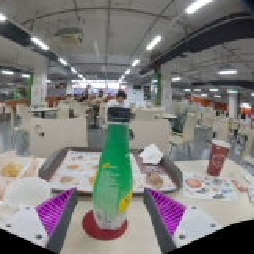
The estimated depth of the surface at <181, 93> from the camera is 24.5 ft.
Seen from the camera, the surface at <69, 25> lies at a depth of 10.1 ft.
Straight-line distance, the surface at <181, 93> to the surface at <44, 93>: 24.3 ft.
Of the surface at <71, 184> and the surface at <148, 32>, the camera is farther from the surface at <148, 32>.
Judging by eye, the surface at <44, 93> is 18.8 ft from the camera.
The surface at <143, 71> appears at a camera distance of 24.1 ft.
The surface at <160, 102> sits 22.7 ft from the camera.
